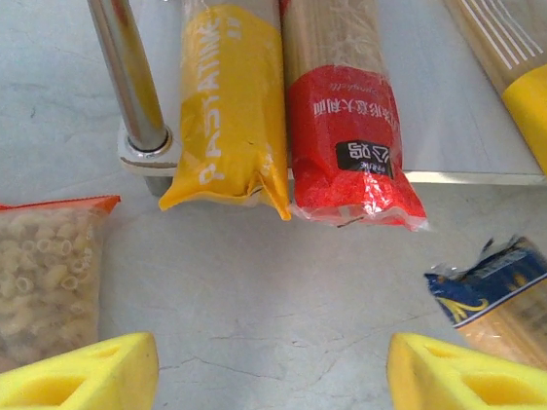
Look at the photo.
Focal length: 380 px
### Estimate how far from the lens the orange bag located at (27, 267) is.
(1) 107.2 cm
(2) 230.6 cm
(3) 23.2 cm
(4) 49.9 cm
3

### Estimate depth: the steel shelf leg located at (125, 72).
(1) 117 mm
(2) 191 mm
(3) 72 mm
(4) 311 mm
2

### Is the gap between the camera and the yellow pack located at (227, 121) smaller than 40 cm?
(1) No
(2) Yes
2

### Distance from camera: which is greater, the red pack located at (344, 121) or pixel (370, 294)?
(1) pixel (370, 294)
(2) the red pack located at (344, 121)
1

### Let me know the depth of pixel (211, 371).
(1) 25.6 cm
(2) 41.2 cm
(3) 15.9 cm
1

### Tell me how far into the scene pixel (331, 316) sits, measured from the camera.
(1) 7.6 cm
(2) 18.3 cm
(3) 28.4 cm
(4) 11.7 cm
3

